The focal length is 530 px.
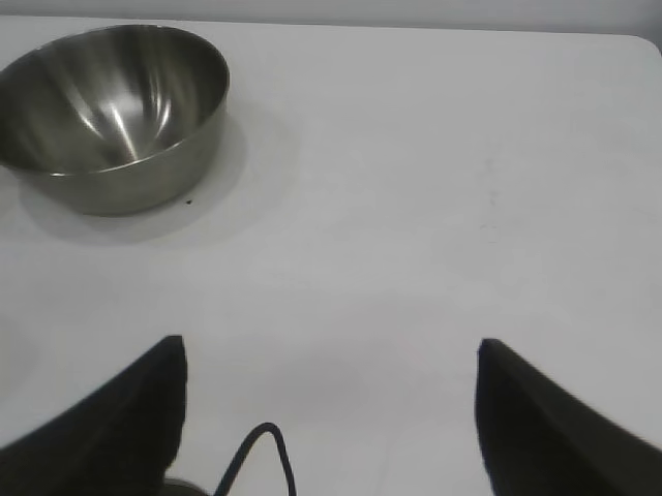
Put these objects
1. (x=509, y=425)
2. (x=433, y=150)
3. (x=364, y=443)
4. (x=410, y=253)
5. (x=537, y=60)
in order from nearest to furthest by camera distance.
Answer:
(x=509, y=425) → (x=364, y=443) → (x=410, y=253) → (x=433, y=150) → (x=537, y=60)

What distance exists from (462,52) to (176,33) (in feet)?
1.039

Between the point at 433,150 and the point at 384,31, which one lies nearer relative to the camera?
the point at 433,150

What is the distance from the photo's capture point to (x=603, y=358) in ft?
1.171

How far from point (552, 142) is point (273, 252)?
285 millimetres

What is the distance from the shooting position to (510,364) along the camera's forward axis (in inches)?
4.21

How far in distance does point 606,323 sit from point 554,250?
0.225 feet

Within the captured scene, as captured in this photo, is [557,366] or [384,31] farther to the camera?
[384,31]

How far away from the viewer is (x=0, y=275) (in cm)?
41.2

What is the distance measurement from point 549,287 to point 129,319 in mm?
307

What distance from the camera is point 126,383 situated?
0.313 ft

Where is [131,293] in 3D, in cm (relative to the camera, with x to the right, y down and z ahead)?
(-15.1, 4.3, 39.8)

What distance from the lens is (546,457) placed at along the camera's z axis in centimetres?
8.8

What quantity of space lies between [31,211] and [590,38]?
61.6 centimetres

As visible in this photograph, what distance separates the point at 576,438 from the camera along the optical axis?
82 millimetres

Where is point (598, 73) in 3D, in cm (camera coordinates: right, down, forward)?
(28.3, -17.5, 57.5)

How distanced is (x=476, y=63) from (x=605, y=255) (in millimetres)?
279

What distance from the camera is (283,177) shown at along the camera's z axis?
0.478 metres

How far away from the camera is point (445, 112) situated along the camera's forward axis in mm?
536

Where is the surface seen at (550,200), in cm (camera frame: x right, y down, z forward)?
(18.4, -3.0, 45.3)

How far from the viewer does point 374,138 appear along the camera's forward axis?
0.510m

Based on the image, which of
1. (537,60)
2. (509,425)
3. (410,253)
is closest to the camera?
(509,425)

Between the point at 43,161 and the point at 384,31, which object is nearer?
the point at 43,161
